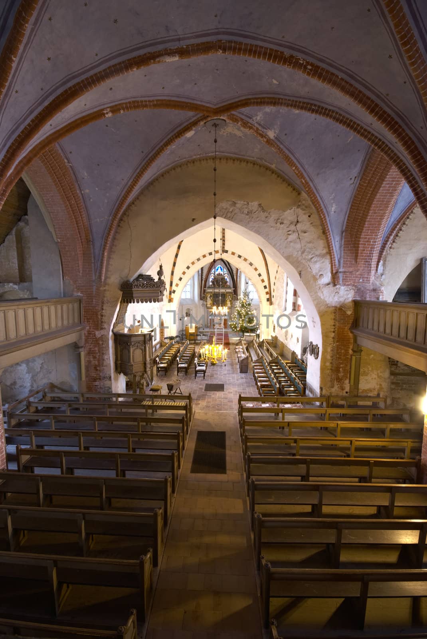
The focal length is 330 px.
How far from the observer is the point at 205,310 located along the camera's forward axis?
109ft

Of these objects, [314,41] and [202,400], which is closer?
[314,41]

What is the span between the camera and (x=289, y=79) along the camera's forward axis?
654 centimetres

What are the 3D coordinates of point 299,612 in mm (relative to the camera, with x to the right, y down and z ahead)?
(900, 3082, 3486)

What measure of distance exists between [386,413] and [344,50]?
760 cm

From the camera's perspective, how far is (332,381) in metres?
10.7

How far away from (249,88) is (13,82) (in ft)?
14.8

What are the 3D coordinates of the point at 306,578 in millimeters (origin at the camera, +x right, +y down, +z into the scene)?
(903, 2509, 3215)

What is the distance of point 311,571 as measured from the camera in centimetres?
325

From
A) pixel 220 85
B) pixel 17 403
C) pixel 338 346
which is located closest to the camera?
pixel 220 85

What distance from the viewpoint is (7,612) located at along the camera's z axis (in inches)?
132

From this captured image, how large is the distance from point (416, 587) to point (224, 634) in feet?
6.92

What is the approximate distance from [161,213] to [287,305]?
10209mm

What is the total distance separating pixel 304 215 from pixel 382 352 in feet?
16.2

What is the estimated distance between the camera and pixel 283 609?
3.53 meters

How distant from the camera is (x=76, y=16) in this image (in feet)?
15.2

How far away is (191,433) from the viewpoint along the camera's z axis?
29.0ft

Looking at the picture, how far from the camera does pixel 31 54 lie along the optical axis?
478 cm

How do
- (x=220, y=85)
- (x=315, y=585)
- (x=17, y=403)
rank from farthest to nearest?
1. (x=17, y=403)
2. (x=220, y=85)
3. (x=315, y=585)

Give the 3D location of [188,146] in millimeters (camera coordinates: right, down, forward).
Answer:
(-760, -5262, 10109)

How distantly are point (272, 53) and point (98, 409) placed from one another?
31.1ft

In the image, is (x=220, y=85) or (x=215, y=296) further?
(x=215, y=296)

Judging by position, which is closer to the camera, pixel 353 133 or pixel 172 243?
pixel 353 133
